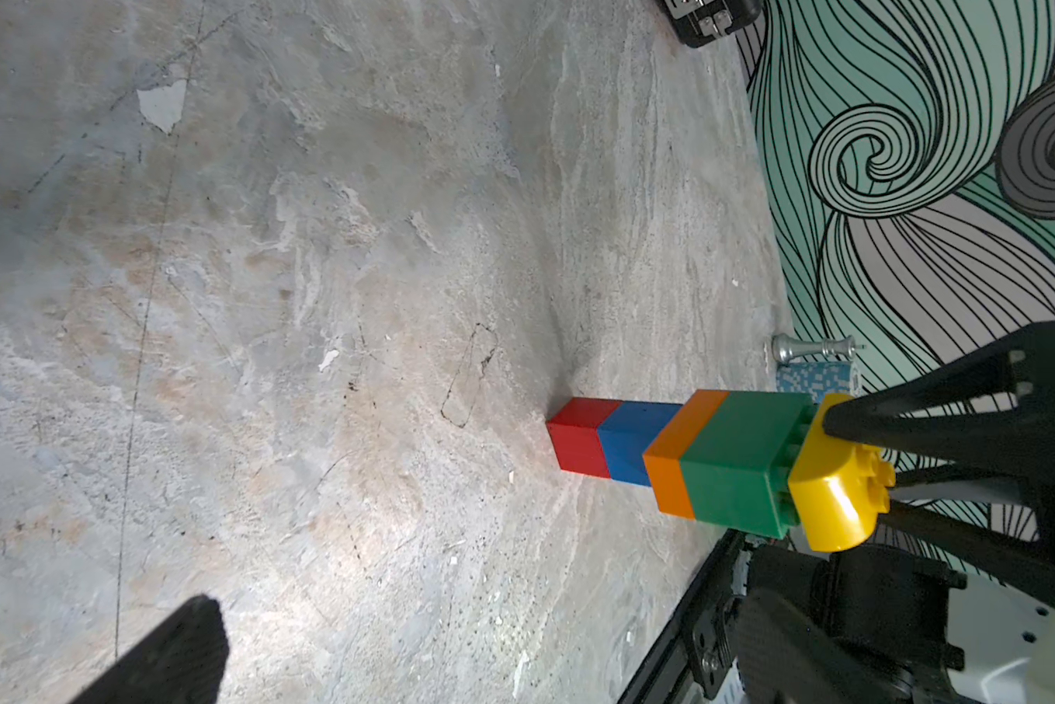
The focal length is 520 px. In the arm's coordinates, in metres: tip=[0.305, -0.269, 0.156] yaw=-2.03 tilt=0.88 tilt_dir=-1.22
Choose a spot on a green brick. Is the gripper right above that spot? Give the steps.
Green brick: at (740, 454)
Spot straight below the gripper: (241, 487)
Error right in the picture ≈ 0.178 m
Error up in the picture ≈ 0.008 m
Picture right, in the arm's axes = (cos(yaw), sin(yaw)) = (cos(-2.03), sin(-2.03)) = (-0.443, -0.896)
Picture up, in the arm's axes = (-sin(yaw), cos(yaw)) = (0.896, -0.443)
Move = error right × picture right + error up × picture up = 0.178 × (-0.443, -0.896) + 0.008 × (0.896, -0.443) = (-0.072, -0.163) m
Target = tip + move = (0.305, -0.269) + (-0.072, -0.163) = (0.233, -0.432) m
Length of the move = √((-0.072)² + (-0.163)²) = 0.178 m
Lined up (within 0.02 m)? 0.178 ≥ 0.02, so no
